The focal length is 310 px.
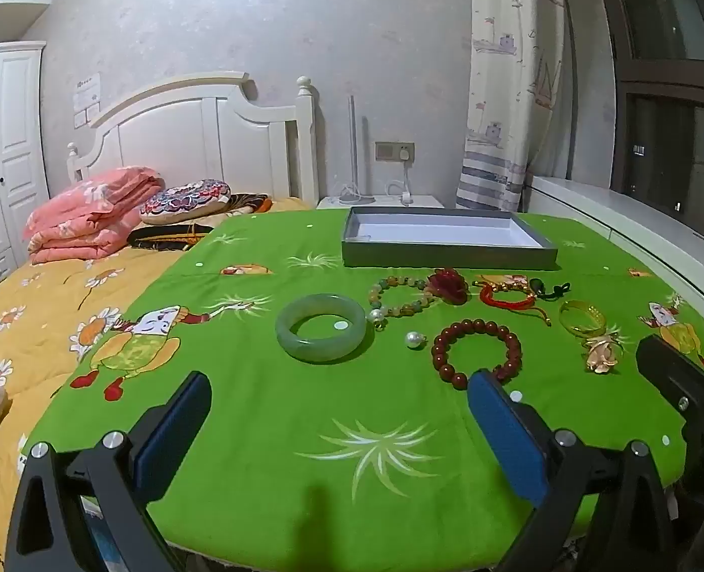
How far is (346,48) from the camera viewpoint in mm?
1058

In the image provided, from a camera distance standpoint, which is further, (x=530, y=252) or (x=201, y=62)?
(x=201, y=62)

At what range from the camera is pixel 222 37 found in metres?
1.006

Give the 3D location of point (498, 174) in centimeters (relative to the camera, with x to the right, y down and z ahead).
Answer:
(52.7, -40.0, 97.6)

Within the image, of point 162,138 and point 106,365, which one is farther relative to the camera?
point 162,138

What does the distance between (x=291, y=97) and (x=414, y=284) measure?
4.021ft

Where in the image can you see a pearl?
[413,340]

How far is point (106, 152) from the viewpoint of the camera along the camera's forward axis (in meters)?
1.201

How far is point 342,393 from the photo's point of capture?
0.685 feet

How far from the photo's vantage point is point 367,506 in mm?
134

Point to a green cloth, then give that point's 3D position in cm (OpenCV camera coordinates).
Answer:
[266,419], at (-5.6, 8.9, 18.8)

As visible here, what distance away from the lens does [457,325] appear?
0.258 meters

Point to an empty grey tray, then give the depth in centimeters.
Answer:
[447, 253], 36.3 centimeters

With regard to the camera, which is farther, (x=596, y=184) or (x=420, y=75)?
(x=420, y=75)

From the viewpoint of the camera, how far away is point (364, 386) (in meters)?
0.214

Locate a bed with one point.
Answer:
(39, 308)

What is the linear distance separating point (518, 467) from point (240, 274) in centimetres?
36.2

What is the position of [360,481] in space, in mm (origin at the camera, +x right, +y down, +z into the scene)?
(6, 109, 149)

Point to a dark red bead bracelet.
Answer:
(478,355)

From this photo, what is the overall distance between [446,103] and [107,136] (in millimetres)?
1763

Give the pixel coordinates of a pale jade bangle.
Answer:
[321,327]

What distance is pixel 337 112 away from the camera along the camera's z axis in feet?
3.957

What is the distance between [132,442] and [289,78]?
1.447 m
